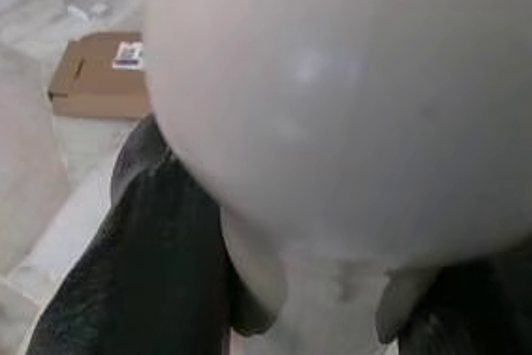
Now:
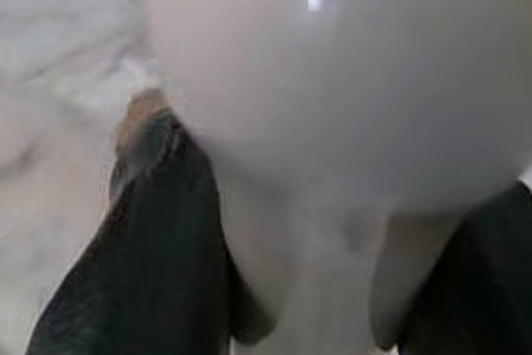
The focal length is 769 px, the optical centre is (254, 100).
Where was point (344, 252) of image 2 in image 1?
moved
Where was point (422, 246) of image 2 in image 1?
on the gripper
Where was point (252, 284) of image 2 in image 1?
on the gripper
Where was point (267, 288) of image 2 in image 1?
on the gripper
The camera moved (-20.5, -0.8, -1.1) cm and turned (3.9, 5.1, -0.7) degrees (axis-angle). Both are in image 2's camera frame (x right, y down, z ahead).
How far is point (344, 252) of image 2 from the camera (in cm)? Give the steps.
In image 1: it moved, so can't triangulate
Depth by eye ≈ 6.5 cm
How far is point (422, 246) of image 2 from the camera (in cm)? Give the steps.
In image 1: it moves with the camera, so can't triangulate
Depth by eye ≈ 6.5 cm
